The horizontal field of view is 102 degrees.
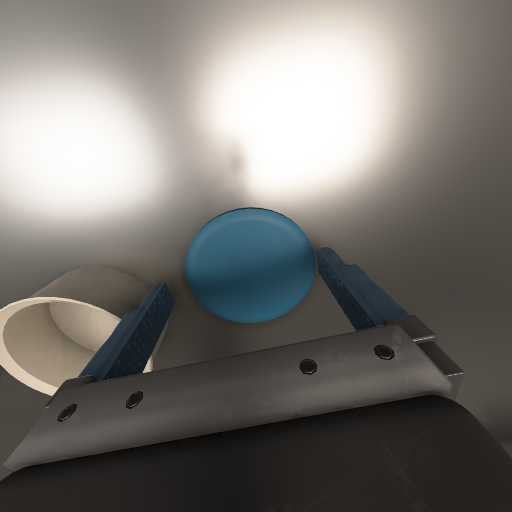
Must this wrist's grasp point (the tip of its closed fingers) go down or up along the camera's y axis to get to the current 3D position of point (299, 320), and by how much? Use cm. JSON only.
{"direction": "down", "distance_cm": 4.7}

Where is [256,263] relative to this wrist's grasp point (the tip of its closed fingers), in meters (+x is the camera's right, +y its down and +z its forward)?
(0.010, -0.010, 0.009)

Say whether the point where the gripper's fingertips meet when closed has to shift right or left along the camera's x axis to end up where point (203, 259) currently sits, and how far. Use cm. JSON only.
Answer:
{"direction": "left", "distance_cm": 3.0}

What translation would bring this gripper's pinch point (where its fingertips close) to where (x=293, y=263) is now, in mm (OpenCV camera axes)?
(39, -10, 11)

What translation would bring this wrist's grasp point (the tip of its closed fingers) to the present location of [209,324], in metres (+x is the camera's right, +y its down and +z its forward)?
(-0.034, 0.049, 0.044)

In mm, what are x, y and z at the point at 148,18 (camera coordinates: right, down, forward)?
(-56, -123, 107)

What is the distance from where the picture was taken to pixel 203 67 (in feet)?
0.382

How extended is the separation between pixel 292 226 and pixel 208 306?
0.097 metres

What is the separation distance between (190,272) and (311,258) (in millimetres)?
96

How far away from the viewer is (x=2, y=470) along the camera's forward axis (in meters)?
0.295

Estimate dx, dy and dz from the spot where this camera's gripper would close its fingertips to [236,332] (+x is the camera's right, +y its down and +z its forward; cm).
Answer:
(-0.9, 5.9, 5.0)

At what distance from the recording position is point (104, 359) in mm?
94

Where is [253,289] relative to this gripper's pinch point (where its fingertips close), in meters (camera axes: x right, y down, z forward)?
(0.008, 0.012, 0.020)

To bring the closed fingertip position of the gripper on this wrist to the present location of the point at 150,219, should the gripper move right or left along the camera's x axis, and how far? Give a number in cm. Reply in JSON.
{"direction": "left", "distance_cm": 6.7}

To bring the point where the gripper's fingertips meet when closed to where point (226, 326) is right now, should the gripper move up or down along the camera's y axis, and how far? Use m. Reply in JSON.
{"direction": "down", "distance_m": 0.052}

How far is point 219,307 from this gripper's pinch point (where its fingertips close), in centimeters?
4.4

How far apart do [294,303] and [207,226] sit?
98 mm

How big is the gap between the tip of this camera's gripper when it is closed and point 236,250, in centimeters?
2.1

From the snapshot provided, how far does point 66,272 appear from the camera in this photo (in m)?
0.167

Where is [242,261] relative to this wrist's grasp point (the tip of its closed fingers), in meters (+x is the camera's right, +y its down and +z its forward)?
(-0.001, -0.011, 0.008)
